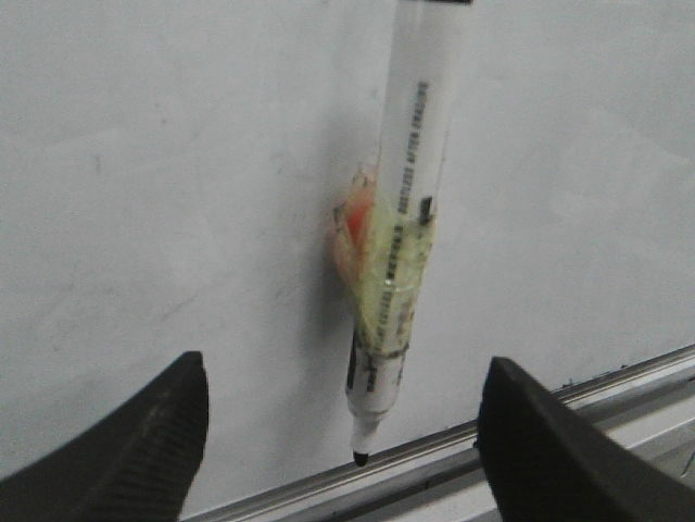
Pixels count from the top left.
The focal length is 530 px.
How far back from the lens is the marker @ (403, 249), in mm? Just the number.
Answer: 128
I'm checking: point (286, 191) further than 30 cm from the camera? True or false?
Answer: False
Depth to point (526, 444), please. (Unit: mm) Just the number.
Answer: 92
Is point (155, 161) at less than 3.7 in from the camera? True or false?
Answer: False
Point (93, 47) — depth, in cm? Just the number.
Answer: 10.5
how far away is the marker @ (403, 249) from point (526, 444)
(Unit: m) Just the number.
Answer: 0.051
